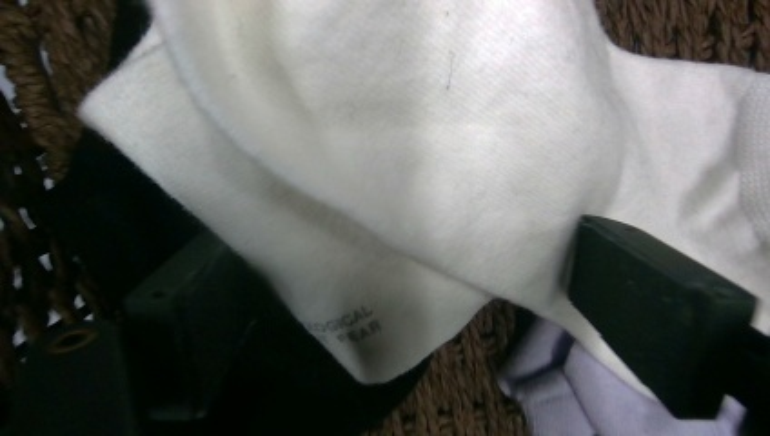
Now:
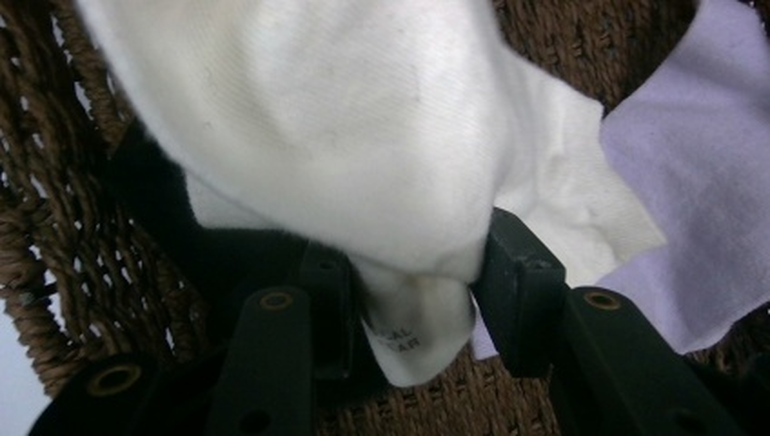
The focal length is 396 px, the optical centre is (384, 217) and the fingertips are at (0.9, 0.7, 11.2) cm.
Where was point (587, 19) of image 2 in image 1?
[729, 7]
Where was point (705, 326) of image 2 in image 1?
out of view
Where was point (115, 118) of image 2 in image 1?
[53, 113]
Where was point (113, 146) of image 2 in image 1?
[51, 152]
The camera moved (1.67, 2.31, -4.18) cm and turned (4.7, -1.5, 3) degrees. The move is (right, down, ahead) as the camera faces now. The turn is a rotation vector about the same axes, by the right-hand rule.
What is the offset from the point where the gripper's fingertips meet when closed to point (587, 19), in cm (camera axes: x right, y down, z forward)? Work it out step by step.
In image 1: (729, 7)
Lens distortion: small
Corrected for the turn = (729, 7) rotated by (-4.7, 1.5, -3) degrees = (722, 25)
Disparity in x = 722 - 587 = 135 px
Pixels from centre = 722 - 384 = 338 px
Depth = (focal length * move right - pixels from centre * move ahead) / disparity = (396 * 1.67 - 338 * (-4.18)) / 135 = (661.32 - (-1412.84)) / 135 = 2074.16 / 135 = 15.4 cm
Right of the camera ≈ 8.0 cm
Down from the camera ≈ -7.9 cm
Offset = (right, down, depth) - fingertips = (8.0, -7.9, 15.4) - (0.9, 0.7, 11.2) = (7.1, -8.6, 4.2) cm
Between the fingers? no
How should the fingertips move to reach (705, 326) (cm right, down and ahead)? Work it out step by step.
In image 1: out of view, so can't triangulate
Depth by eye ≈ 14.5 cm
Right of the camera = (x - centre x) * depth / focal length = (705 - 384) * 14.5 / 396 = 11.8 cm
Down from the camera = (y - centre y) * depth / focal length = (326 - 217) * 14.5 / 396 = 4.0 cm
Offset = (right, down, depth) - fingertips = (11.8, 4.0, 14.5) - (0.9, 0.7, 11.2) = (10.9, 3.3, 3.3) cm
Between the fingers? no
